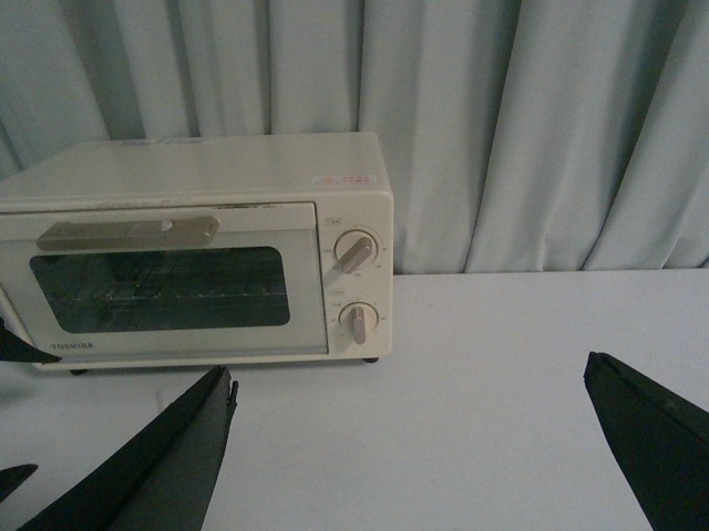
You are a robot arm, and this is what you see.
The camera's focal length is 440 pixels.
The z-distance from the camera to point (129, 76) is 0.486 m.
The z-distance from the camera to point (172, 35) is 0.459 m.
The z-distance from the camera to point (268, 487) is 0.354 m.
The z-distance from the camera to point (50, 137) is 0.506 m.
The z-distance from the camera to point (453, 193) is 0.562 m.
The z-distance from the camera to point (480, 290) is 0.592 m.
